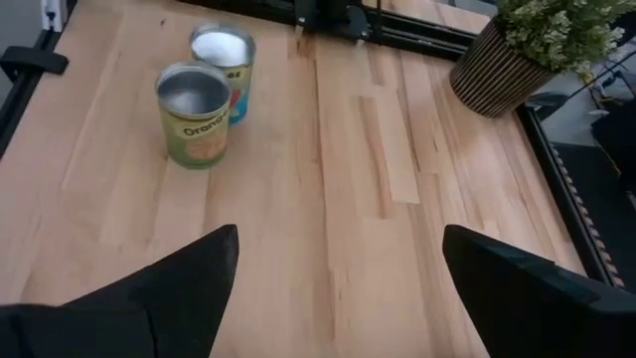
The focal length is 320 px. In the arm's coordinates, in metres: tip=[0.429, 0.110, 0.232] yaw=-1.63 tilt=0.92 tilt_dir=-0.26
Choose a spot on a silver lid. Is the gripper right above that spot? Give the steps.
Silver lid: pixel (222, 44)
Going straight down, the gripper lands at: (262, 321)
Gap right in the picture ≈ -0.078 m
Gap up in the picture ≈ 0.250 m
Picture right, in the arm's axes = (cos(yaw), sin(yaw)) = (cos(-1.63), sin(-1.63)) = (-0.059, -0.998)
Picture up, in the arm's axes = (-sin(yaw), cos(yaw)) = (0.998, -0.059)
Move = gap right × picture right + gap up × picture up = -0.078 × (-0.059, -0.998) + 0.250 × (0.998, -0.059) = (0.254, 0.063) m
New position = tip + move = (0.429, 0.110) + (0.254, 0.063) = (0.683, 0.173) m
Length of the move = √(0.254² + 0.063²) = 0.262 m
Lined up (within 0.02 m)? 0.262 ≥ 0.02, so no
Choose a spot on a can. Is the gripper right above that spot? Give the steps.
Can: pixel (193, 89)
Going straight down, the gripper lands at: (262, 321)
Gap right in the picture ≈ -0.093 m
Gap up in the picture ≈ 0.182 m
Picture right, in the arm's axes = (cos(yaw), sin(yaw)) = (cos(-1.63), sin(-1.63)) = (-0.059, -0.998)
Picture up, in the arm's axes = (-sin(yaw), cos(yaw)) = (0.998, -0.059)
Move = gap right × picture right + gap up × picture up = -0.093 × (-0.059, -0.998) + 0.182 × (0.998, -0.059) = (0.187, 0.082) m
New position = tip + move = (0.429, 0.110) + (0.187, 0.082) = (0.616, 0.192) m
Length of the move = √(0.187² + 0.082²) = 0.204 m
Lined up (within 0.02 m)? 0.204 ≥ 0.02, so no
